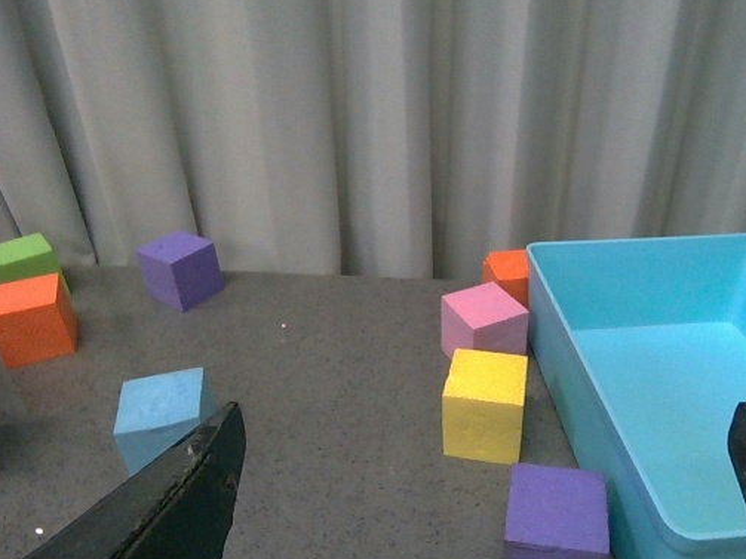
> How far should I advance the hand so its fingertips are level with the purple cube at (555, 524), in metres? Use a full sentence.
Looking down the gripper's axis, the fingertips are behind the purple cube at (555, 524) by 0.147 metres.
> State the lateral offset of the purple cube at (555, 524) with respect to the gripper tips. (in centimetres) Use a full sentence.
The side-to-side move that centers the gripper on the purple cube at (555, 524) is 6.5 centimetres right.
